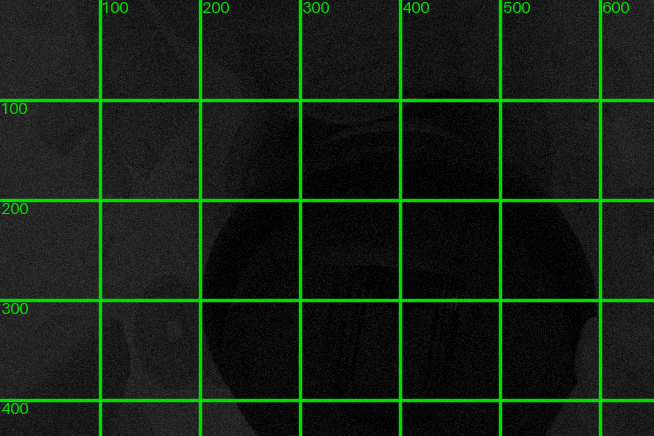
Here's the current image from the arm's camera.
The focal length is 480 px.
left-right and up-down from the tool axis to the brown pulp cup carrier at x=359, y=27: 0.002 meters right; 0.046 meters up
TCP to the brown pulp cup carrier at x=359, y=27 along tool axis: 0.073 meters
